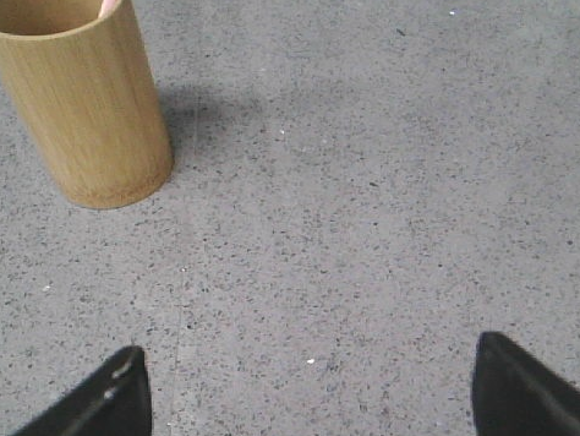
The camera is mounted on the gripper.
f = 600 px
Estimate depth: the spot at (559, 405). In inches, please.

Approximately 3.3 in

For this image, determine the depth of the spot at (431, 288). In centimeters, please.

Approximately 35.0 cm

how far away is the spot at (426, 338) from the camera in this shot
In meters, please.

Approximately 0.331 m

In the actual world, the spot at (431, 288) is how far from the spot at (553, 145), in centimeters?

Approximately 15.5 cm

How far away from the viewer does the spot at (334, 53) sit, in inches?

Approximately 19.4 in

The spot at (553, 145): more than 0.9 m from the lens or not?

No

